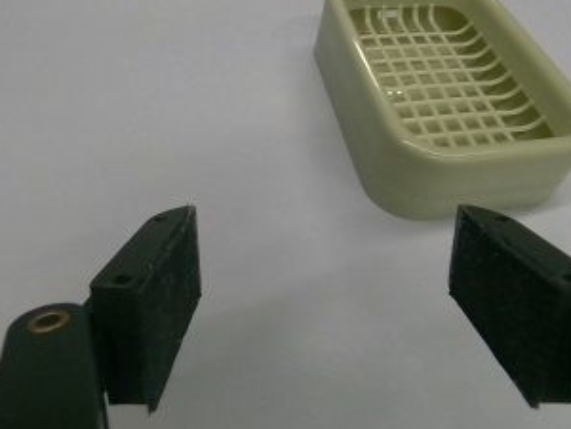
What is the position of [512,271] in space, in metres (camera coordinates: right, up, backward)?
(0.043, -0.011, -0.078)

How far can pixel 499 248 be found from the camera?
0.082 m

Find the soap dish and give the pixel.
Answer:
(452, 96)

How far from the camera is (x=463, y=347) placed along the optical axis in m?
0.133

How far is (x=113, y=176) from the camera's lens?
6.35 inches

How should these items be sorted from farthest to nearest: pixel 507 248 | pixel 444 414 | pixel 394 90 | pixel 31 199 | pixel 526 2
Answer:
pixel 526 2
pixel 394 90
pixel 31 199
pixel 444 414
pixel 507 248

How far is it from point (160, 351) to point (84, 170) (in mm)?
112

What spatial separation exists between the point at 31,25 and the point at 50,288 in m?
0.157

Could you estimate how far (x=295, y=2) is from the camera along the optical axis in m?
0.243

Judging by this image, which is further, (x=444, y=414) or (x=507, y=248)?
(x=444, y=414)

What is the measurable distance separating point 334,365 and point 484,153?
0.087 metres

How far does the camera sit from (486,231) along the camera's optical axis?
0.087 m

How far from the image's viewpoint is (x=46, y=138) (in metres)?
0.170

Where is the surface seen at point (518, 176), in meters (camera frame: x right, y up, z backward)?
(0.085, 0.014, -0.150)

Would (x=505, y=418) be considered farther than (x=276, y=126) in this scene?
No

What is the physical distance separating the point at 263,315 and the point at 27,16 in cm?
20.7

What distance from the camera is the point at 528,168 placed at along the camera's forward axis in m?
0.148

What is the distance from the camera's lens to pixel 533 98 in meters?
0.172
